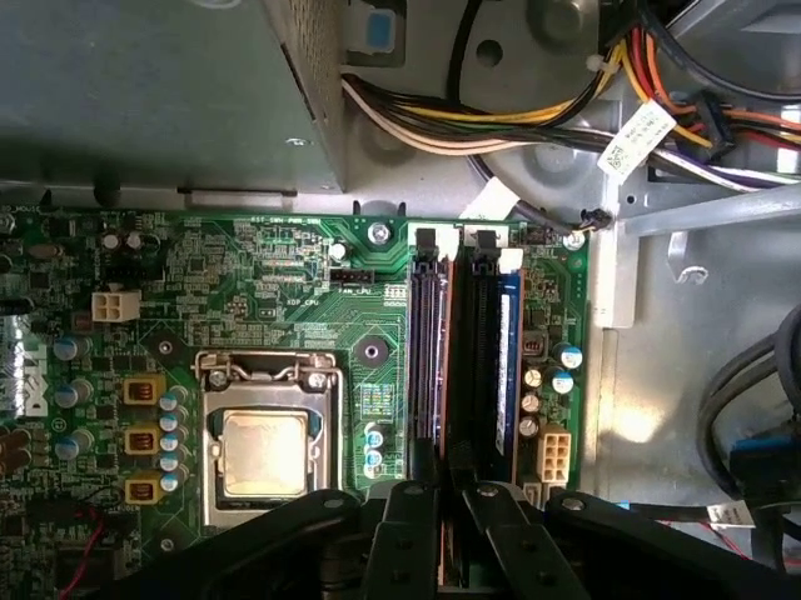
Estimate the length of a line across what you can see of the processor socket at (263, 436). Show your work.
Real size ≈ 5.0 cm
Edges: (202, 439), (341, 433)
Apparent size = √((341 - 202)² + (439 - 433)²) = 139 px
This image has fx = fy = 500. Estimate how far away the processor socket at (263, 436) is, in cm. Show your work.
Distance from the camera = focal length × real size / apparent size = 500 × 5.0 / 139 = 18.0 cm
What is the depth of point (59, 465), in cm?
18.0
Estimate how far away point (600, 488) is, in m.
0.210
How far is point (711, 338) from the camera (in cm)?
20.8
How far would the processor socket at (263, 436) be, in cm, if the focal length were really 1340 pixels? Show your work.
Distance from the camera = focal length × real size / apparent size = 1340 × 5.0 / 139 = 48.2 cm
